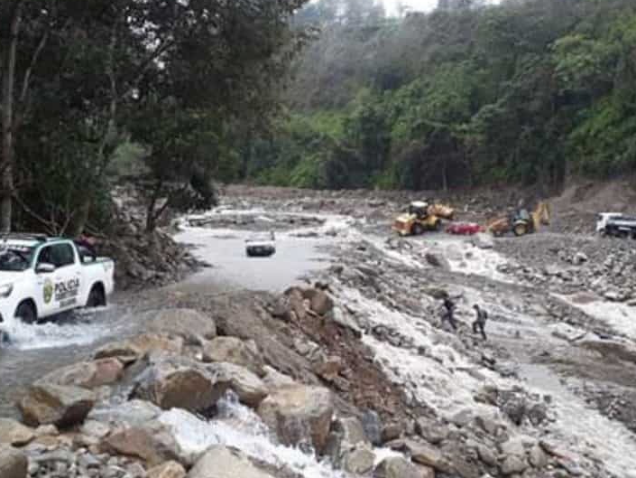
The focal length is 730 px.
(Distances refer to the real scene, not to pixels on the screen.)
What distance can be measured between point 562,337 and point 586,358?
8.31 ft

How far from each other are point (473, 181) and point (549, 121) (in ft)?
33.7

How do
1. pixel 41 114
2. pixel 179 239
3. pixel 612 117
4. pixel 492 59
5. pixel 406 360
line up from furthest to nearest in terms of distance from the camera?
pixel 492 59
pixel 612 117
pixel 179 239
pixel 41 114
pixel 406 360

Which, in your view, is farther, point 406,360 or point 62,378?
point 406,360

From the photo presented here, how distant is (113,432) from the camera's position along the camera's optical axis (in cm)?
769

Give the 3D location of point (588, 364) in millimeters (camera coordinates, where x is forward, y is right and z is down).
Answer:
(19277, 7184, 3329)

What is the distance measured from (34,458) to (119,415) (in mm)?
1376

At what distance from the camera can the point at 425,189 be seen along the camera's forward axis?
2938 inches

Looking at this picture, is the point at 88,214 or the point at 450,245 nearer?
the point at 88,214

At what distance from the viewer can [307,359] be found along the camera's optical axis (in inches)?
539

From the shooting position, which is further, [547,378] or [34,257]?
[547,378]

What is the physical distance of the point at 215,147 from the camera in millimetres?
25927

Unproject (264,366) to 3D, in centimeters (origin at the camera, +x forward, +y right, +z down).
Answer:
(1188, -86, 206)

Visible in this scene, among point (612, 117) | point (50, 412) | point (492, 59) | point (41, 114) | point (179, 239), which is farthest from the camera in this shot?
point (492, 59)

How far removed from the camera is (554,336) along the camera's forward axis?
74.3ft

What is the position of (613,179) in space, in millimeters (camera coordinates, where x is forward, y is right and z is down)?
(53597, 21758, -4374)

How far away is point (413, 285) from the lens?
2781 cm

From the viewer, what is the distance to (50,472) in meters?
6.81

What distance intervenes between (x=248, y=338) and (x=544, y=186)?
174 ft

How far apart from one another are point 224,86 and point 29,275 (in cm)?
1342

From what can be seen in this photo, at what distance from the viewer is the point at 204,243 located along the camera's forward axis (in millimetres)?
40083

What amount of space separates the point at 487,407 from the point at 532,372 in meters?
4.43

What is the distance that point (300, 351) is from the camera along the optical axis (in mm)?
14091
